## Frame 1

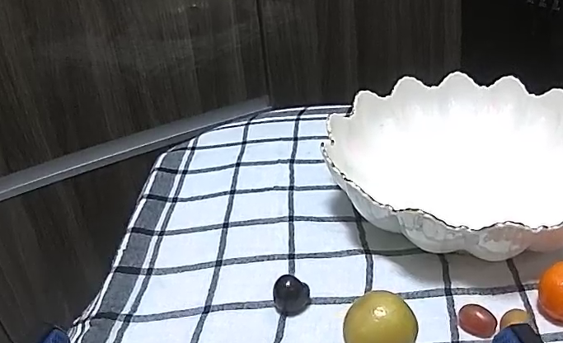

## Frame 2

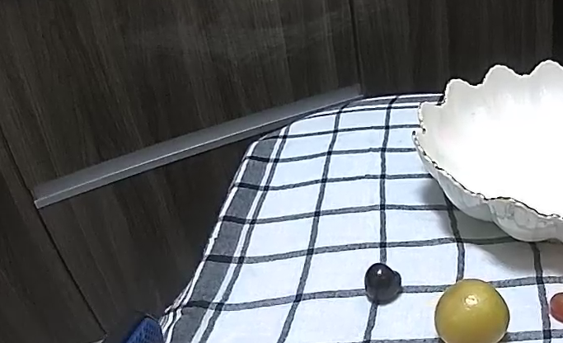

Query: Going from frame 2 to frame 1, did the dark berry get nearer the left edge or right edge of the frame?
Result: left edge
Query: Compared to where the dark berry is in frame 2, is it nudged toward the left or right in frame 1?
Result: left
